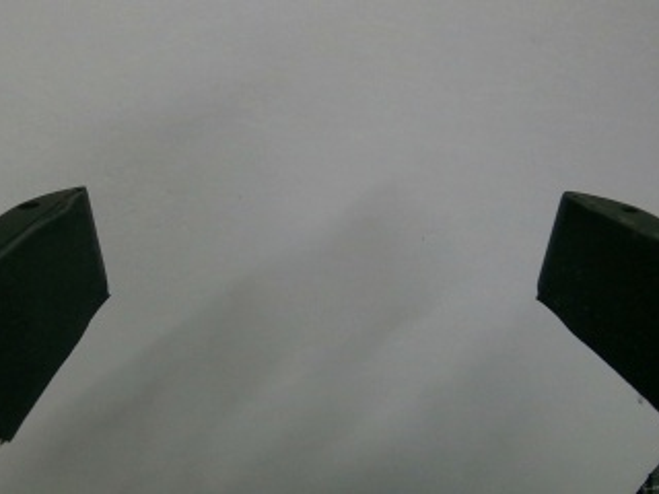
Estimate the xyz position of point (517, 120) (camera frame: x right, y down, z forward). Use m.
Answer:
(0.079, -0.053, 0.193)

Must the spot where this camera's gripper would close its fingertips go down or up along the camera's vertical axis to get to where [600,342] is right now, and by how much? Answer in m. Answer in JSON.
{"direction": "down", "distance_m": 0.021}

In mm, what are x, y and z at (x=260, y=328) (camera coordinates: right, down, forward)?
(-22, 26, 141)

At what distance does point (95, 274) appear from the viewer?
0.084 meters

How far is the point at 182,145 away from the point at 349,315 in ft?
0.281

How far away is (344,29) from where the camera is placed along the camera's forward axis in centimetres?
19.5

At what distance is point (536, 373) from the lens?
15.3 cm

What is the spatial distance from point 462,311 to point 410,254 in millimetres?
26

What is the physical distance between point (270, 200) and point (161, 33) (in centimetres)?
8.7

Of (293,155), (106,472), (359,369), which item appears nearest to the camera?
(106,472)

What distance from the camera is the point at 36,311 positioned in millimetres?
66

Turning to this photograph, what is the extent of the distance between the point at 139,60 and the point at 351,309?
126 mm

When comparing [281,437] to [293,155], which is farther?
[293,155]

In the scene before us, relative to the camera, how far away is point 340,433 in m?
0.135

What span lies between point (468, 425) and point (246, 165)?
0.375 ft

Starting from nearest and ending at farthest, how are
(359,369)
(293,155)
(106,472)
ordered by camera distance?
(106,472) < (359,369) < (293,155)

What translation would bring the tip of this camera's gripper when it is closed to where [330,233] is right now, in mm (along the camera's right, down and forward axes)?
(3, 0, 50)

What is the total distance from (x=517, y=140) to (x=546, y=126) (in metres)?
0.017

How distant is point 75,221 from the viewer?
7.6cm

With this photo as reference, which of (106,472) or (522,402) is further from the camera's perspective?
(522,402)

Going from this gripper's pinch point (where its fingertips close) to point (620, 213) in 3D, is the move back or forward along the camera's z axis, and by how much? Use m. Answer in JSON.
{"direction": "back", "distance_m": 0.030}

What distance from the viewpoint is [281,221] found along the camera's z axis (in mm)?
156

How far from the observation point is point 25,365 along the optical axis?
6.4 cm

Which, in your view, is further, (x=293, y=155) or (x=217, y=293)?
(x=293, y=155)

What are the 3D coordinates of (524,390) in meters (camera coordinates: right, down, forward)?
(0.063, 0.047, 0.150)

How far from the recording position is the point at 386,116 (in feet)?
0.595

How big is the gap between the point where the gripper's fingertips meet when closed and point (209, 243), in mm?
55
